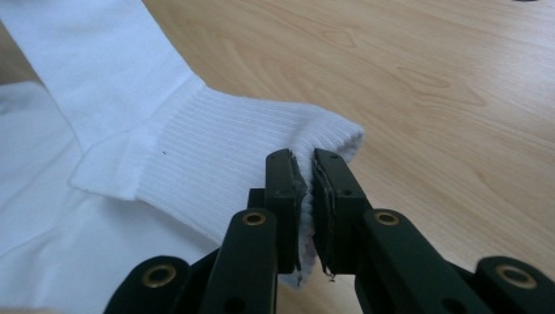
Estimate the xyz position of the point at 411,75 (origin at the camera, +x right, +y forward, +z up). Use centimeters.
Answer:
(9.7, 20.4, 5.9)

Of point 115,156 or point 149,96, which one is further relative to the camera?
point 149,96

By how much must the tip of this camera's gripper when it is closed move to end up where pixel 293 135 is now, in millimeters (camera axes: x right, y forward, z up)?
(-1, 13, 16)

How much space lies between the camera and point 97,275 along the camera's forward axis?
16.7cm

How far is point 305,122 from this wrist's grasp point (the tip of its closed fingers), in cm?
2.7

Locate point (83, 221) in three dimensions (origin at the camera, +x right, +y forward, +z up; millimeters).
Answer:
(-127, 184, -43)

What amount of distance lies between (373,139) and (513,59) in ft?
0.393

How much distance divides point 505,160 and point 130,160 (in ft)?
0.706

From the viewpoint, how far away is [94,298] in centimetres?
16.1

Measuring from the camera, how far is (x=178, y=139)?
154mm

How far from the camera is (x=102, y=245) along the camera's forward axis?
0.175 metres

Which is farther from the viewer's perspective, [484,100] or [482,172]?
[484,100]

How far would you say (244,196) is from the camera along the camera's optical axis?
0.369 ft

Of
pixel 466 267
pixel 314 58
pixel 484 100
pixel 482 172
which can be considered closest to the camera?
pixel 466 267

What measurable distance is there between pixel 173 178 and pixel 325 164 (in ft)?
0.257

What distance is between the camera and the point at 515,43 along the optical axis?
0.674ft

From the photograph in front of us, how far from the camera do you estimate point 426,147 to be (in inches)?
6.99

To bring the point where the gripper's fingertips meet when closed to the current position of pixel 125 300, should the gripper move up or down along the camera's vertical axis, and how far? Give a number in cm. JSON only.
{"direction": "down", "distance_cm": 1.9}

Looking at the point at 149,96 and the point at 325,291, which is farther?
the point at 149,96

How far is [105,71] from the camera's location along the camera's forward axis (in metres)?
0.185

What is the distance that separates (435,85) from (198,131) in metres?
0.163

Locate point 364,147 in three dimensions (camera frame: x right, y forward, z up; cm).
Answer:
(5.6, 18.3, 0.6)

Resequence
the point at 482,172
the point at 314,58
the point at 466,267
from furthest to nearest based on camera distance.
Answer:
the point at 314,58, the point at 482,172, the point at 466,267

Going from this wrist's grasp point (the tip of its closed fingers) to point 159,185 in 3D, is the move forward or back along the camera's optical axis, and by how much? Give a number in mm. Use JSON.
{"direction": "forward", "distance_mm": 24}

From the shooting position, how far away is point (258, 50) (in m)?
0.235

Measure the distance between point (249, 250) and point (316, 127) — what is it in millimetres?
74
